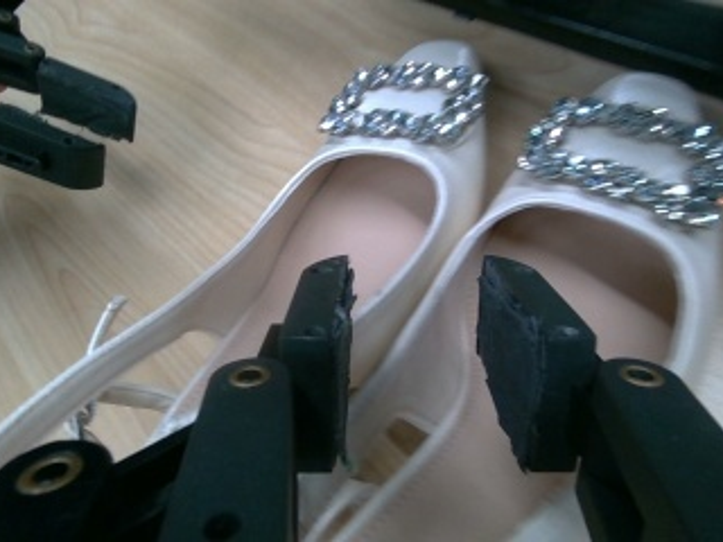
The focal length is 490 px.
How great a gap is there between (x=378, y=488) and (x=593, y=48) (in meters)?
0.191

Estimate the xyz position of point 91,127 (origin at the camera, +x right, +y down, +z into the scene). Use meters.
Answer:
(-0.123, -0.065, 0.226)

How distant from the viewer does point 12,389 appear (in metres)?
0.250

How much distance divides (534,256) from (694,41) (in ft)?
0.323

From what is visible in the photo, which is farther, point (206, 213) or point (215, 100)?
point (215, 100)

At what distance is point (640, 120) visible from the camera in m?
0.143

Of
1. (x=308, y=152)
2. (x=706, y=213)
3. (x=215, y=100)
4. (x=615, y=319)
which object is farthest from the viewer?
(x=215, y=100)

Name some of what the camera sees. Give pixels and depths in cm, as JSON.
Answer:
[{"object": "jewelled buckle", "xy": [403, 100], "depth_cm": 17.3}]

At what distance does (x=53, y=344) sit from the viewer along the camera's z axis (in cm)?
25.1

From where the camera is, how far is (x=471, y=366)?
17.3cm

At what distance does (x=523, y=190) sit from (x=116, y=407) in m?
0.195

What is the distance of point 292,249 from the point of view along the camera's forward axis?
214mm

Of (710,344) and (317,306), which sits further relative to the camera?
(710,344)

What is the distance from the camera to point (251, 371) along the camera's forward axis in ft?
0.236

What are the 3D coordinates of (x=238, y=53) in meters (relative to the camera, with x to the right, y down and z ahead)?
(-0.071, -0.126, 0.284)

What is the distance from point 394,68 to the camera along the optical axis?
0.183m

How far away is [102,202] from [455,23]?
21.0 centimetres

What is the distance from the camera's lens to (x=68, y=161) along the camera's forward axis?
192mm
